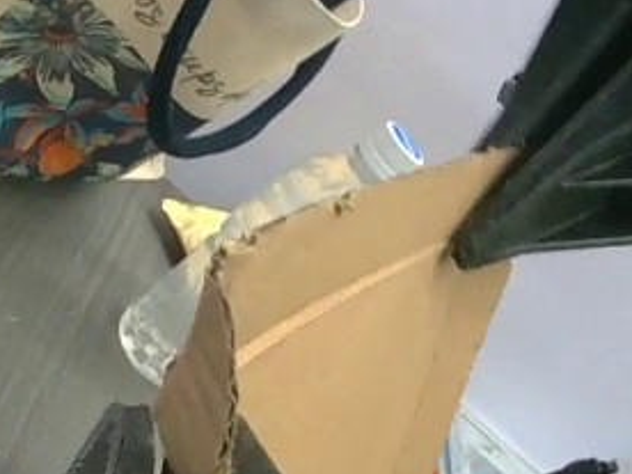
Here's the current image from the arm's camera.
Q: Which is closer to the camera if you compare the spot at (310,67) and the spot at (507,468)? Use a full sentence.
A: In the comparison between the spot at (310,67) and the spot at (507,468), the closer to the camera is the spot at (310,67).
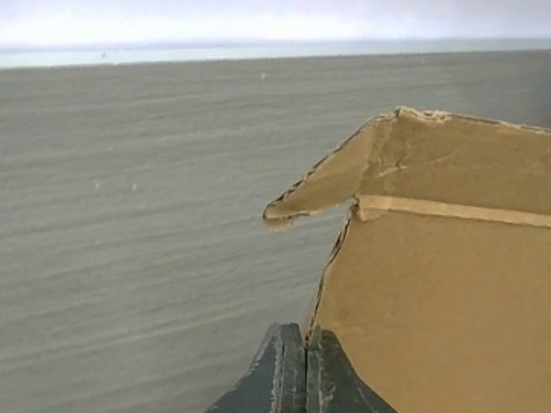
Q: Which is closer to the camera if you compare the spot at (251,354) and the spot at (40,90)? Use a full sentence.
A: In the comparison between the spot at (251,354) and the spot at (40,90), the closer to the camera is the spot at (251,354).
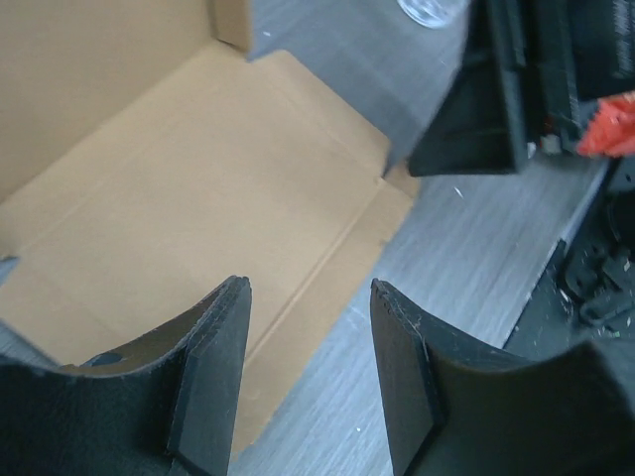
Q: Which is closer to the camera if you compare the spot at (274,303) and the spot at (407,347)? Use a full sentence.
A: In the comparison between the spot at (274,303) and the spot at (407,347), the closer to the camera is the spot at (407,347).
